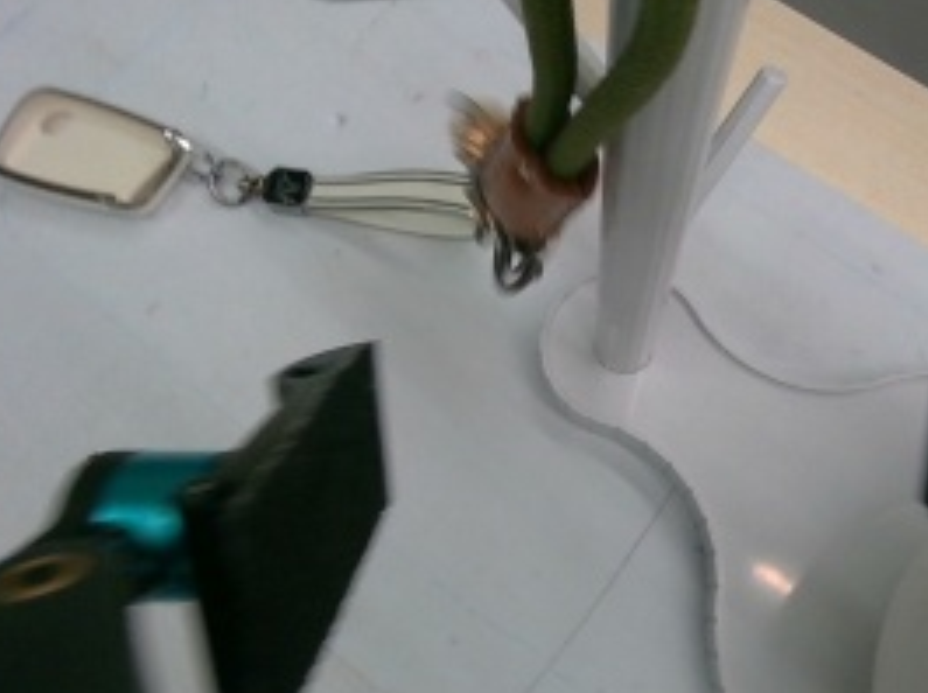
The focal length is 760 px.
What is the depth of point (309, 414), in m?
0.080
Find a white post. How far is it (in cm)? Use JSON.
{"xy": [656, 155], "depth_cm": 14.1}
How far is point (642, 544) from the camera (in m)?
0.254
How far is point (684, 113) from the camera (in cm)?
12.8
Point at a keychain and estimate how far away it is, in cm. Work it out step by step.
Position in the image: (75, 148)
Edge pixels: (2, 133), (475, 231)
Apparent span = sqrt((475 - 2)**2 + (231 - 133)**2) = 483 px
True span ~ 18.3 cm
Distance from the camera = focal length * true span / apparent span = 760 * 18.3 / 483 = 28.8 cm
